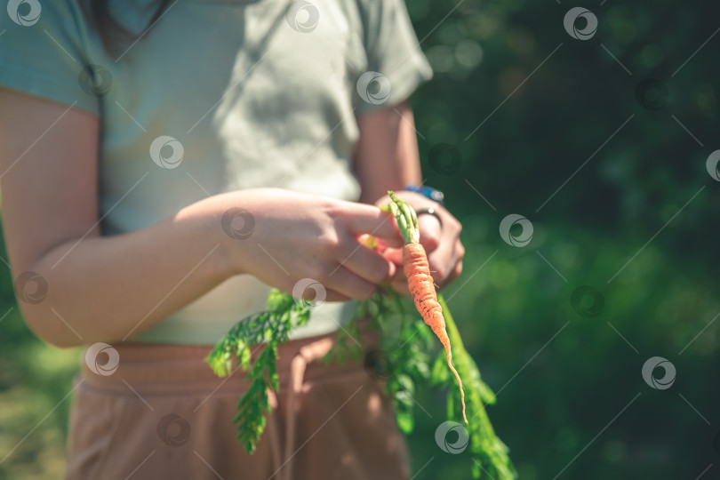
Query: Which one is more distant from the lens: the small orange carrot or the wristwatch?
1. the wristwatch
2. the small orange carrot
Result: 1. the wristwatch
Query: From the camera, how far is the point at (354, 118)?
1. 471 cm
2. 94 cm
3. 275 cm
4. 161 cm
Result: 2. 94 cm
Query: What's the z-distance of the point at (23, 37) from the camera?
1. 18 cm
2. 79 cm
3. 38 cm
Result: 2. 79 cm
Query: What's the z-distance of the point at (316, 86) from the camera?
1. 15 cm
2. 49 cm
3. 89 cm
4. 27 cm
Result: 3. 89 cm
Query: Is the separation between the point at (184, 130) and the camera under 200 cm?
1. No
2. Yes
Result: 2. Yes
